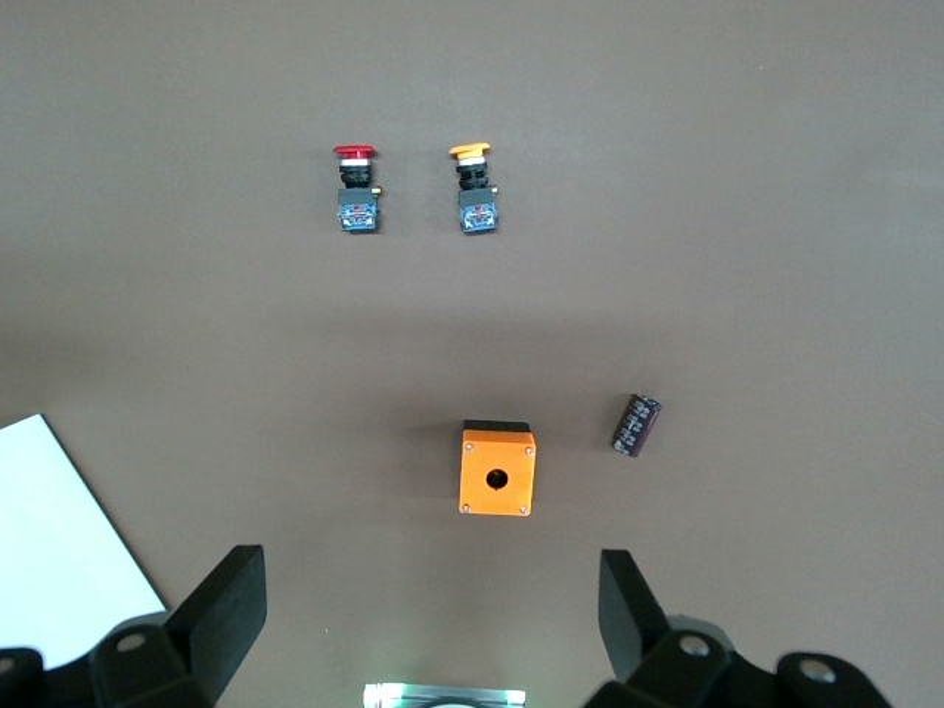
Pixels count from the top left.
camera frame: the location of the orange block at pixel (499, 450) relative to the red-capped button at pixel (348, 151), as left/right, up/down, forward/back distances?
Right by 5.5 in, down by 11.0 in, forward by 1.5 in

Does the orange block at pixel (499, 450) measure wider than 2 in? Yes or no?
Yes

